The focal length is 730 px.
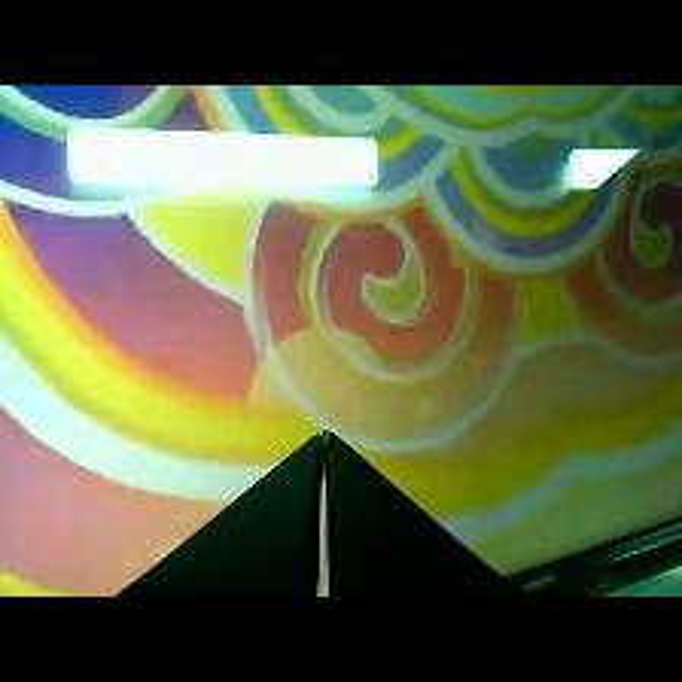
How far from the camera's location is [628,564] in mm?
543

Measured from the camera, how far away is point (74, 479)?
0.36 m

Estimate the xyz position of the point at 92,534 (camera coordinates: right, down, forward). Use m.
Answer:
(-0.113, 0.091, 0.366)

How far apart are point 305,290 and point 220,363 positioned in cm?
6.4

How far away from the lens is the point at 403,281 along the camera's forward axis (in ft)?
1.44

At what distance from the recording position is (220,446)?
1.289ft

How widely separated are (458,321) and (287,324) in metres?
0.12

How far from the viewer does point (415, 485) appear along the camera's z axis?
1.485 feet

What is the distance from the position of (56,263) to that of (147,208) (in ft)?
0.17

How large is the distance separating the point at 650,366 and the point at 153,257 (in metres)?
0.37

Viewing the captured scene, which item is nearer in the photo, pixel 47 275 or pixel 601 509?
pixel 47 275

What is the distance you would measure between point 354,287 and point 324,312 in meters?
0.02

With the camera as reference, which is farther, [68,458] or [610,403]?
[610,403]

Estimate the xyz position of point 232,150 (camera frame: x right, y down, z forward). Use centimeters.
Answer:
(-4.5, -10.7, 38.7)

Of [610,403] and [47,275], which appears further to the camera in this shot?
[610,403]

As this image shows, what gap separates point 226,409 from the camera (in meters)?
0.39

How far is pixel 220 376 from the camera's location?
0.39 m

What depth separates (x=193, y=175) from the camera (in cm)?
37.8

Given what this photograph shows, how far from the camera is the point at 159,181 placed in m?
0.37

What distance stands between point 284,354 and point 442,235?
0.417ft

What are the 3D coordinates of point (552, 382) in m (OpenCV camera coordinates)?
(0.159, 0.020, 0.496)
